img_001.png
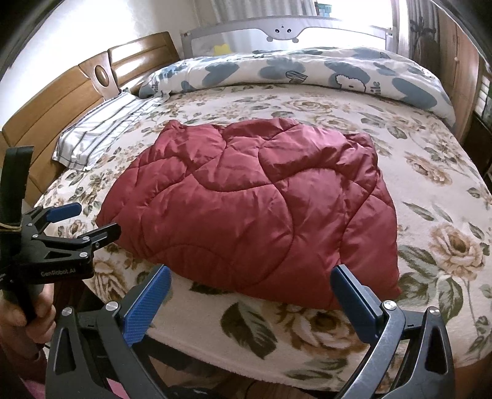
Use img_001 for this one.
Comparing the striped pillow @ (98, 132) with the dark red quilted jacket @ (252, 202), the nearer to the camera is the dark red quilted jacket.
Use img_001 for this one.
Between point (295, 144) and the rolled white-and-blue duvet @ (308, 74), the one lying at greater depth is the rolled white-and-blue duvet @ (308, 74).
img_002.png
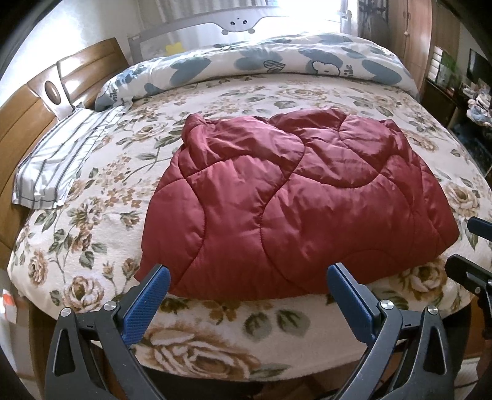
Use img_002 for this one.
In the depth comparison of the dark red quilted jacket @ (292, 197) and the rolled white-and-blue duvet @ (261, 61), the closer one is the dark red quilted jacket.
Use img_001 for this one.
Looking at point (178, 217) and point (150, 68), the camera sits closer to point (178, 217).
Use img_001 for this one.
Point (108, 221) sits 23.6 cm from the camera.
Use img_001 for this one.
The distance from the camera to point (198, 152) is 28.1 cm.
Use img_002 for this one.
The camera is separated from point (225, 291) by 21.1 cm.
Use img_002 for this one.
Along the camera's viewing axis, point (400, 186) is 22.3 cm out.
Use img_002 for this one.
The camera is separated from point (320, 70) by 82.8 cm.
